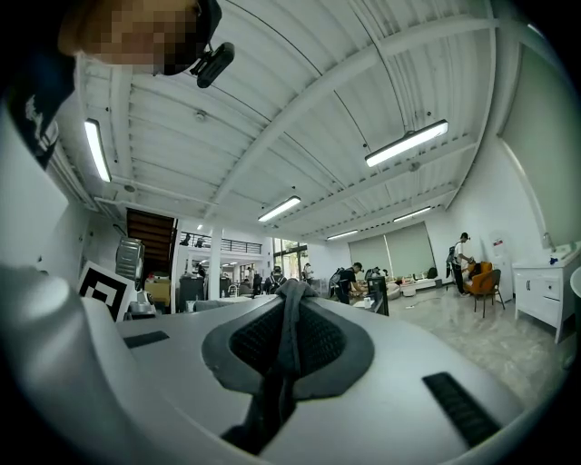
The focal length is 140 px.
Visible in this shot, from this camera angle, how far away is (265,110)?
120.6 cm

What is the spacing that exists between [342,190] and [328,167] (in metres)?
0.778

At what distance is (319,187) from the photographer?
103.51 inches

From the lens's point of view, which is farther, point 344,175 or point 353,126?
point 344,175

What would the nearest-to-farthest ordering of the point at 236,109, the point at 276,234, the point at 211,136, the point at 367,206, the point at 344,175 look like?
1. the point at 236,109
2. the point at 211,136
3. the point at 344,175
4. the point at 367,206
5. the point at 276,234

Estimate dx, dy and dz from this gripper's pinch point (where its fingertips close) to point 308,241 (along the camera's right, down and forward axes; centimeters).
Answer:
(52.2, 42.7, 445.4)

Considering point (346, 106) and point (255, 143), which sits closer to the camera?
point (346, 106)

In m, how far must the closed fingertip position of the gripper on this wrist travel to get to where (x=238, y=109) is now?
1.773

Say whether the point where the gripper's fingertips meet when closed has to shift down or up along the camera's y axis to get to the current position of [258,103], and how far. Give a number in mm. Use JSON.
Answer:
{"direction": "up", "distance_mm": 1336}

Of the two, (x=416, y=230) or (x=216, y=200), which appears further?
(x=416, y=230)

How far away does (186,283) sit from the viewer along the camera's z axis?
2.619 m

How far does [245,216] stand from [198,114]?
2.755 m

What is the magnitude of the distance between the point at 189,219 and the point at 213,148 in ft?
7.158

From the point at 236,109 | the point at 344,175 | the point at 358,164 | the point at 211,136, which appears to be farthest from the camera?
the point at 344,175

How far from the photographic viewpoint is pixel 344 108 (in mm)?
1196

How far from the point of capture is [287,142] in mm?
1634

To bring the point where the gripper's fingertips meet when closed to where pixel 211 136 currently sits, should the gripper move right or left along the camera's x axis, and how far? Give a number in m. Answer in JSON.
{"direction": "left", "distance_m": 1.023}

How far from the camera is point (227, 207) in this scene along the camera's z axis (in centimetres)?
311.0

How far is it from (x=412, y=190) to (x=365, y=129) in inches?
94.83

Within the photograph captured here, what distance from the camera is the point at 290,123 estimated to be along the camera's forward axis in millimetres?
1205

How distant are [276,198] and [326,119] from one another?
1.860 meters

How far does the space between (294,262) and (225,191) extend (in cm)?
329.7

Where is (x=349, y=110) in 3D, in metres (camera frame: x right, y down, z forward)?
(0.642, -1.311, 1.208)

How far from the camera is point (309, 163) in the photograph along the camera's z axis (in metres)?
2.034

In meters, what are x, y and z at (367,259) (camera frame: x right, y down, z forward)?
(2.699, 1.181, 4.573)

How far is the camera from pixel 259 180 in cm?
231.8

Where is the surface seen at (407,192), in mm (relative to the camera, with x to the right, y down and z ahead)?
(2876, -851, 2829)
